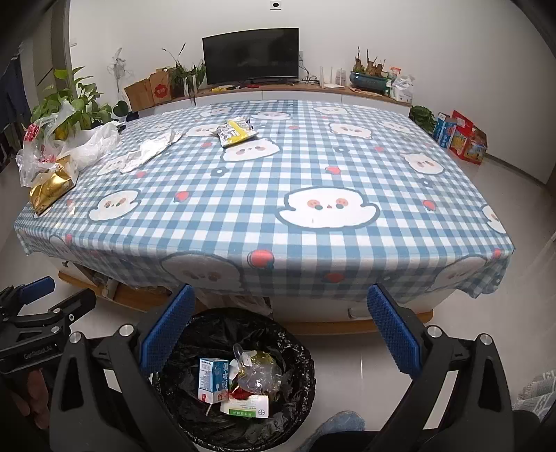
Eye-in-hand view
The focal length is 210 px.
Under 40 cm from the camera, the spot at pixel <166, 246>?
Yep
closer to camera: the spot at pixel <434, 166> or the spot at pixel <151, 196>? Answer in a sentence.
The spot at pixel <151, 196> is nearer.
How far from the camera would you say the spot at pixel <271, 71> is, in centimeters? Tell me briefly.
131.2 cm, roughly.
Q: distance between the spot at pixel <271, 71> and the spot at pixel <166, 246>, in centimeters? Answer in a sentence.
It comes to 162.2 cm.
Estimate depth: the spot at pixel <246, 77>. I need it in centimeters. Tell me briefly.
134.3 cm.
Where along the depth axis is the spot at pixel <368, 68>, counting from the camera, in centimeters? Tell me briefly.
Looks like 119.8 cm.
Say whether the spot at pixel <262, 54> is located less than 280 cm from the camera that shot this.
Yep
